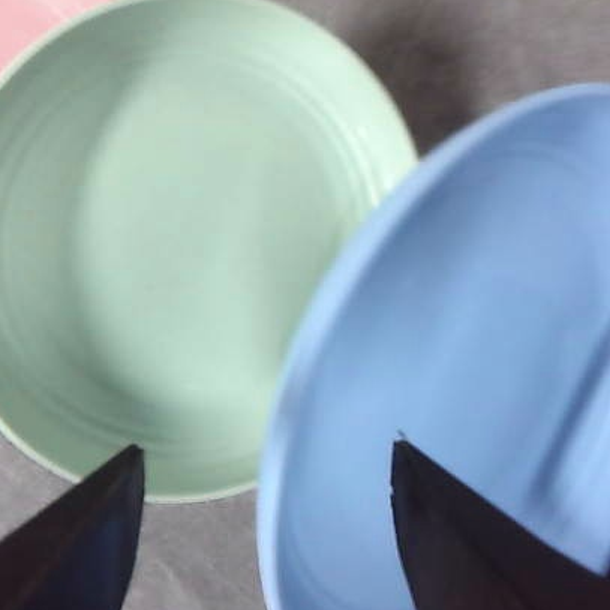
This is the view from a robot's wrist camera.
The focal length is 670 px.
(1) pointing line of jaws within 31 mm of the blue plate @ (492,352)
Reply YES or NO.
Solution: NO
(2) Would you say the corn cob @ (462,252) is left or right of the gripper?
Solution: Not in the image
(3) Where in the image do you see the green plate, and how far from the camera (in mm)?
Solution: (164,233), 274 mm
